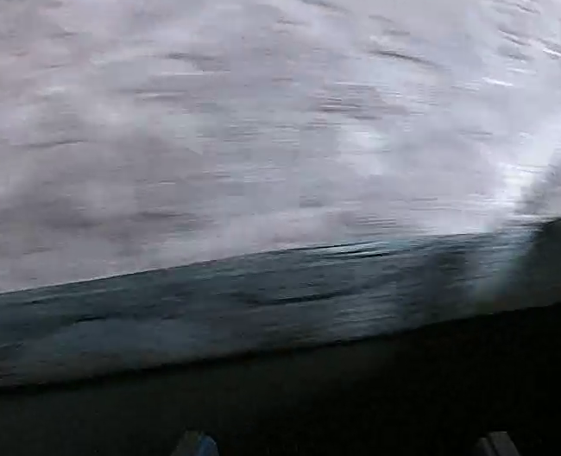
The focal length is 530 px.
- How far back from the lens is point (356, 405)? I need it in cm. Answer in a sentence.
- Point (356, 405) appears at a camera distance of 15.8 cm.
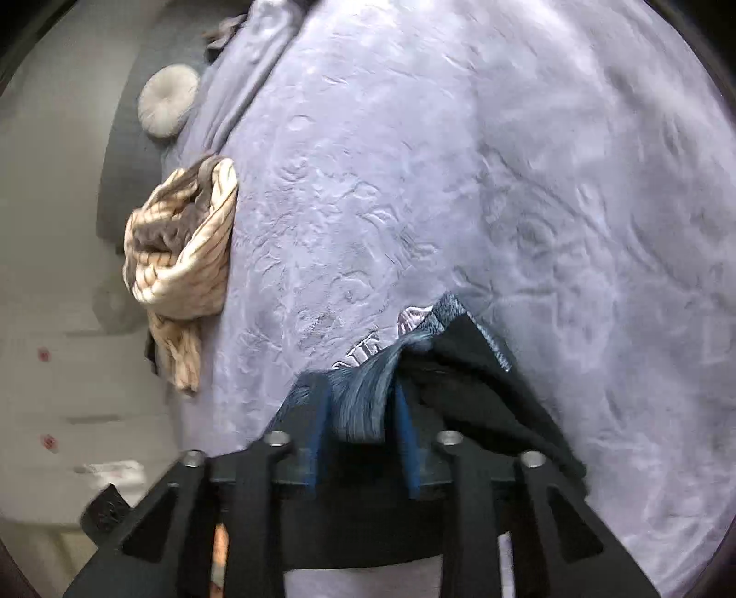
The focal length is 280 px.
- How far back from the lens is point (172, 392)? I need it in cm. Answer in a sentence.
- Point (172, 392) appears at a camera distance of 95.0 cm.
